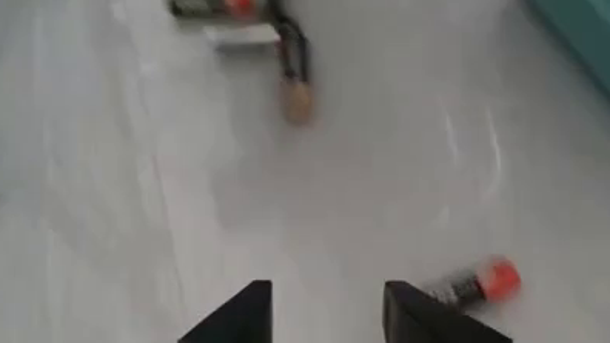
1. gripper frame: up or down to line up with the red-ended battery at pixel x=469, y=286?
down
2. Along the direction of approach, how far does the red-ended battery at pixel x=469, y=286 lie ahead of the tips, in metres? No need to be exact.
0.07 m
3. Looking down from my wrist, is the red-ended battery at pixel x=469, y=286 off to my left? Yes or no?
no
